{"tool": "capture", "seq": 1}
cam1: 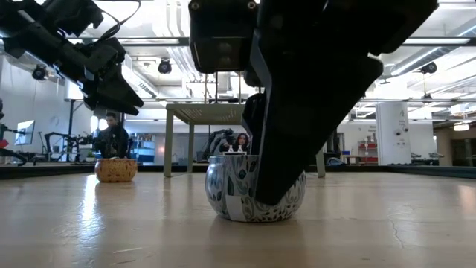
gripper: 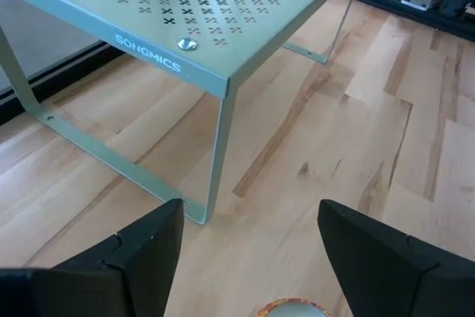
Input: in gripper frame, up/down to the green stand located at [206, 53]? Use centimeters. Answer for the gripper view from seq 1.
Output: 5.7 cm up
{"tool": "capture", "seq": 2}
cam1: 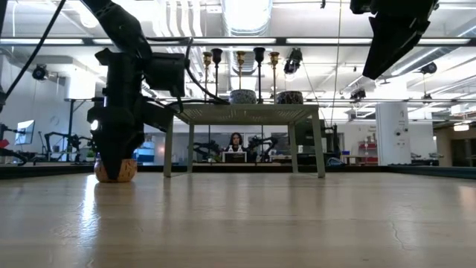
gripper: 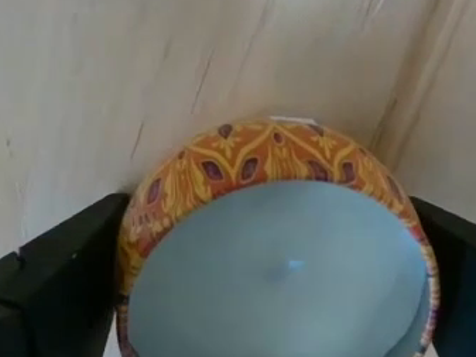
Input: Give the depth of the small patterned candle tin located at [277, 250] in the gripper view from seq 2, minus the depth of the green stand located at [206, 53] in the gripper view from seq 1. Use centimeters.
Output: -5.2 cm
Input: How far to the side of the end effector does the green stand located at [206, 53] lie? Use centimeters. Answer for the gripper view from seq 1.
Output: 2.0 cm left
